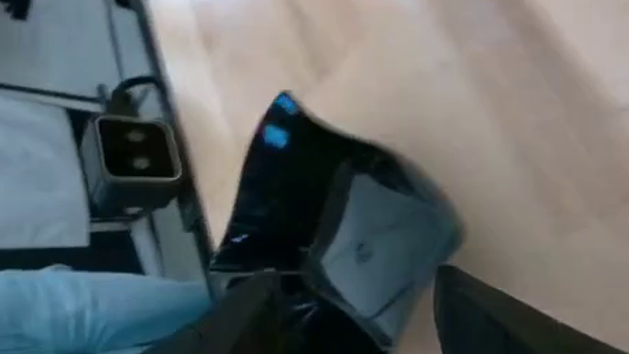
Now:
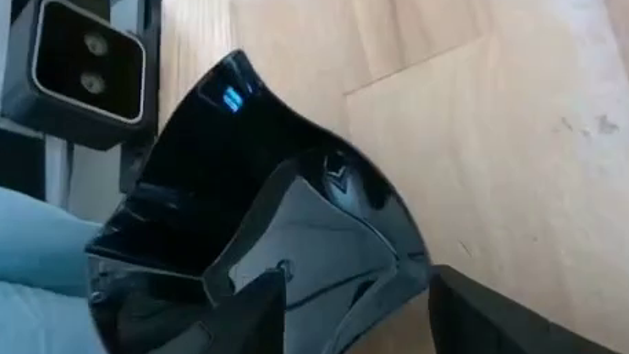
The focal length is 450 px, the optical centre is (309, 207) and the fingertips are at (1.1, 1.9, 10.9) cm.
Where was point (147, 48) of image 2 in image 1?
[171, 124]
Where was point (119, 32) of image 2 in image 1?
[147, 122]
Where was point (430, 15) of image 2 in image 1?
[328, 31]
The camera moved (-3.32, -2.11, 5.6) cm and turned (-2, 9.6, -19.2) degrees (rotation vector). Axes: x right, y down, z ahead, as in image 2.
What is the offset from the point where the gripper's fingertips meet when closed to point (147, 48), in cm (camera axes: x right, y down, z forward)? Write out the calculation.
Same point in image 1: (171, 124)
Lens distortion: small
Corrected for the turn = (171, 124) rotated by (2, -9.6, 19.2) degrees = (124, 45)
Shift in x = 124 - 147 = -23 px
Pixels from centre = 124 - 309 = -185 px
Depth = (focal length * move right - pixels from centre * move ahead) / shift = (450 * (-3.32) - (-185) * 5.6) / (-23) = (-1494 - (-1036)) / (-23) = -458 / (-23) = 19.9 cm
Right of the camera = (x - centre x) * depth / focal length = (147 - 309) * 19.9 / 450 = -7.2 cm
Down from the camera = (y - centre y) * depth / focal length = (48 - 207) * 19.9 / 450 = -7.0 cm
Offset = (right, down, depth) - fingertips = (-7.2, -7.0, 19.9) - (1.1, 1.9, 10.9) = (-8.3, -8.9, 9.0) cm
Would the fingertips close on that exact spot? no
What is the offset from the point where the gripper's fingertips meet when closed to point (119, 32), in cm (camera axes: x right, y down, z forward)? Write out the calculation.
Same point in image 1: (147, 122)
Lens distortion: small, but the parallax is too slight for a reliable depth
Depth by eye ~ 18.0 cm
Right of the camera = (x - centre x) * depth / focal length = (119 - 309) * 18.0 / 450 = -7.6 cm
Down from the camera = (y - centre y) * depth / focal length = (32 - 207) * 18.0 / 450 = -7.0 cm
Offset = (right, down, depth) - fingertips = (-7.6, -7.0, 18.0) - (1.1, 1.9, 10.9) = (-8.7, -8.9, 7.1) cm
Would the fingertips close on that exact spot? no
